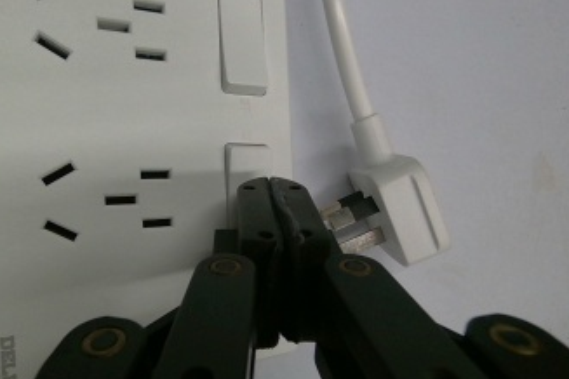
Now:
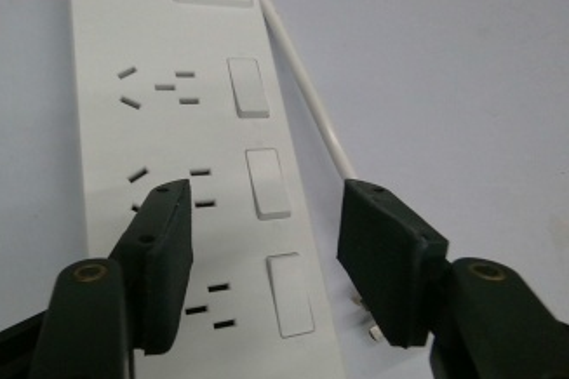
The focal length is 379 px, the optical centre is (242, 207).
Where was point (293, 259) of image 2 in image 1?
[259, 152]
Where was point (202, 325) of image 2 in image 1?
[127, 220]
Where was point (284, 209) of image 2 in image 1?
[259, 84]
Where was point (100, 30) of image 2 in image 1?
out of view
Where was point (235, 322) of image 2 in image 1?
[172, 222]
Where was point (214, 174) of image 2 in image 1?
[169, 14]
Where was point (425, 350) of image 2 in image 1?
hidden
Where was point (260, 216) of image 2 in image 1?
[225, 87]
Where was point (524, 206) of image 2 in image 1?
[517, 137]
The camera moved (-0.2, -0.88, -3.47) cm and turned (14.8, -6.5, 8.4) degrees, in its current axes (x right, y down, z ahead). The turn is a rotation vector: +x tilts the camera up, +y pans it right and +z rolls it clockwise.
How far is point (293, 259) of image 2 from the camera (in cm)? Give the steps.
Match in image 1: (259, 152)
Lens distortion: small
With the camera's turn undone = (259, 152) rotated by (-14.8, 6.5, -8.4) degrees = (301, 245)
Parallax in y = 245 - 259 = -14 px
Pixels from centre = 245 - 207 = 38 px
Depth = (focal length · move down - pixels from centre · move ahead) / parallax = (379 · (-0.88) - 38 · (-3.47)) / (-14) = (-333.52 - (-131.86)) / (-14) = -201.66 / (-14) = 14.4 cm
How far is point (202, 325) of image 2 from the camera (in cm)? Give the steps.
Match in image 1: (127, 220)
Lens distortion: small
With the camera's turn undone = (127, 220) rotated by (-14.8, 6.5, -8.4) degrees = (179, 333)
Parallax in x = 179 - 202 = -23 px
Pixels from centre = 179 - 242 = -63 px
Depth = (focal length · move right - pixels from centre · move ahead) / parallax = (379 · (-0.2) - (-63) · (-3.47)) / (-23) = (-75.8 - 218.61) / (-23) = -294.41 / (-23) = 12.8 cm
